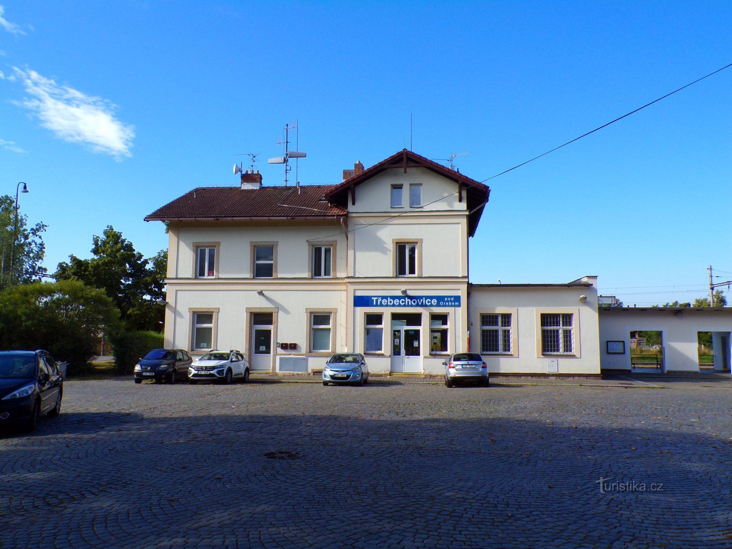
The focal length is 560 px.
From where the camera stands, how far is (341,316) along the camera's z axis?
28891mm

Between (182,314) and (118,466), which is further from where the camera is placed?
(182,314)

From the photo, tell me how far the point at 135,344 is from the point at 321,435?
71.1 ft

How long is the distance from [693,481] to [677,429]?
472 centimetres

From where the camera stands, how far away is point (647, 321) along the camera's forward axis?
3059 centimetres

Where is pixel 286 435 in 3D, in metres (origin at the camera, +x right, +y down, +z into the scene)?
(-1.50, 3.04, 10.59)

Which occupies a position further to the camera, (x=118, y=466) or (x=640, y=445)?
(x=640, y=445)

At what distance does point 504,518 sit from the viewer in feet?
19.0

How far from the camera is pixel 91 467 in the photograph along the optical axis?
788 cm

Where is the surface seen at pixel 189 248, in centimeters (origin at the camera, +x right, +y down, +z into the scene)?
(-952, -142, 3028)

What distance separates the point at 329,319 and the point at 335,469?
21.5 m

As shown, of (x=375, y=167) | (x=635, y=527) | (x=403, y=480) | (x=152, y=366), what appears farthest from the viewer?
(x=375, y=167)

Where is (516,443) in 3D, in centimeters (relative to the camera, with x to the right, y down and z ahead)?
(271, 304, 1005)

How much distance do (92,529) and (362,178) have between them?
24.5 meters

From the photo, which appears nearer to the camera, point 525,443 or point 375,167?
point 525,443

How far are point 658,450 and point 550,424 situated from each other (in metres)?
3.02

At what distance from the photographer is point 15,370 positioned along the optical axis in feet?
38.3

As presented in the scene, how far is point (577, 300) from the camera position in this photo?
1090 inches

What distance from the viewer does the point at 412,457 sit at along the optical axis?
8797 millimetres

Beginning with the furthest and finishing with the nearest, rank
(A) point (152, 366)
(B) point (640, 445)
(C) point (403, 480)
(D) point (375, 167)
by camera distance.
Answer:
(D) point (375, 167) → (A) point (152, 366) → (B) point (640, 445) → (C) point (403, 480)

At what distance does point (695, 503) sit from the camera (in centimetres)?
643

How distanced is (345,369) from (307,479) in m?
16.3

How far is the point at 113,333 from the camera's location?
28125 mm
